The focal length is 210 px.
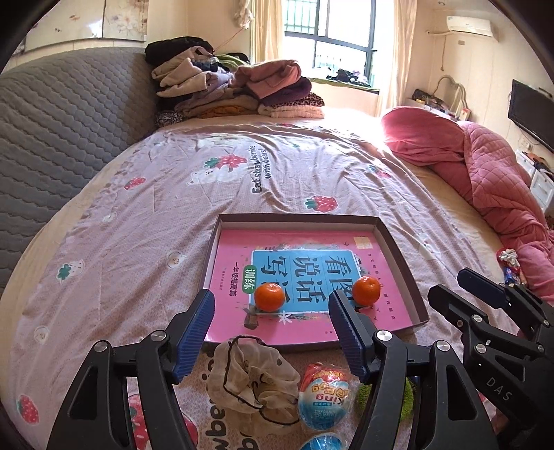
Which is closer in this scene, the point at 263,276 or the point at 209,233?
the point at 263,276

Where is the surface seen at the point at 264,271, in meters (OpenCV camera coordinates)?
(-0.013, 0.051, 0.318)

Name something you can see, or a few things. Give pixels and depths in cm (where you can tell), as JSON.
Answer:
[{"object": "foil toy egg", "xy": [323, 395], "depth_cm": 14.9}, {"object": "pink quilt", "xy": [485, 180]}, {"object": "cream scrunchie", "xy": [248, 377], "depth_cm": 17.1}, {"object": "grey headboard", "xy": [62, 138]}, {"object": "shallow brown box", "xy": [297, 217], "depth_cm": 38.1}, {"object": "pink book", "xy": [311, 242], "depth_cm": 36.6}]

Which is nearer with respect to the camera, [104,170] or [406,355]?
[406,355]

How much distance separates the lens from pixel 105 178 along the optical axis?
518mm

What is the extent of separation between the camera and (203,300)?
10.3cm

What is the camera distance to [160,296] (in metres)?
0.269

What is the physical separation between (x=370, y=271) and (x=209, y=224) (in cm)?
29.4

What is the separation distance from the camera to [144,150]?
639 mm

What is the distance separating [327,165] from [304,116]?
0.677 m

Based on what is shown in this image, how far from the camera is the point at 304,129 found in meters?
0.767

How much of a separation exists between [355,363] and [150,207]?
474mm

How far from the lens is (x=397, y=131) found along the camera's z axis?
2.287 feet

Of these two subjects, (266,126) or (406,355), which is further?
(266,126)

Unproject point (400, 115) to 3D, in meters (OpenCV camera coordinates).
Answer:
(0.528, -0.507, 0.664)

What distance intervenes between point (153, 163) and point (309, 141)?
1.748 feet

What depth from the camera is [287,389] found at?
16.8 cm

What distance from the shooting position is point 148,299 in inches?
10.31
